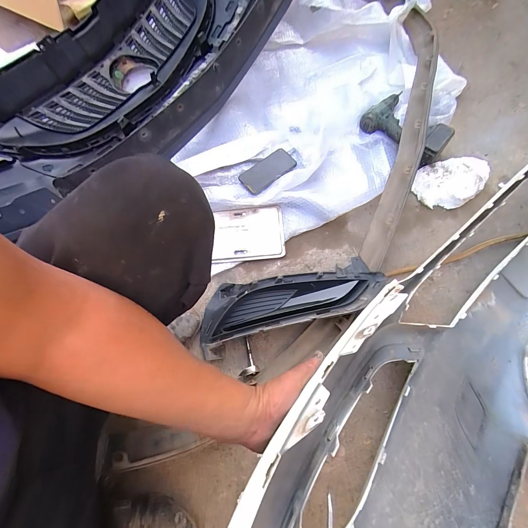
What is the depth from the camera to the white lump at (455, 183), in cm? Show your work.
Edges: (410, 190), (490, 170)
Real size parallel to the image plane ≈ 21.8 cm
Size in pixels = √((490 - 410)² + (190 - 170)²) = 82 px
Focal length ≈ 270 px
Depth = focal length · real size / size in pixels = 270 · 21.8 / 82 = 71.8 cm
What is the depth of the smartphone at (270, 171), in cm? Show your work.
Edges: (244, 188), (290, 155)
Real size parallel to the image plane ≈ 15.8 cm
Size in pixels = √((290 - 244)² + (188 - 155)²) = 57 px
Depth = focal length · real size / size in pixels = 270 · 15.8 / 57 = 74.8 cm
